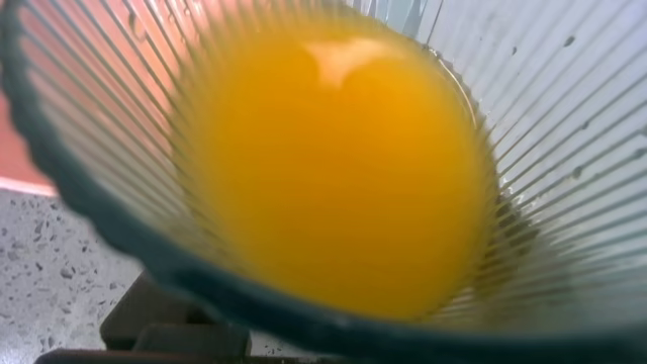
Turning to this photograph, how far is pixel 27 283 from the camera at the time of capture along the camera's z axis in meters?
0.146

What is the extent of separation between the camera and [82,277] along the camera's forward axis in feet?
0.510

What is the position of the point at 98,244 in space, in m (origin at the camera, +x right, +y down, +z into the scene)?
(-0.110, 0.029, 0.161)

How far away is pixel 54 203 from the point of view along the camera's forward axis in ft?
0.510

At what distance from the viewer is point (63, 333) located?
0.148 m

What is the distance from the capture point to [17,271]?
0.145 metres

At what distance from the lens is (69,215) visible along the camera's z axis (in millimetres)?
158

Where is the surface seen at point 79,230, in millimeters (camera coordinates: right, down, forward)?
(-118, 22, 158)

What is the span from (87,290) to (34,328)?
0.075ft

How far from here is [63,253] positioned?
0.154 metres

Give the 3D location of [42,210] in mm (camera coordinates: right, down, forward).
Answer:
(-131, 12, 153)

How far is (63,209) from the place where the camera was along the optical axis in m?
0.157

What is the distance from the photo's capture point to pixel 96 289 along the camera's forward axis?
0.157 metres
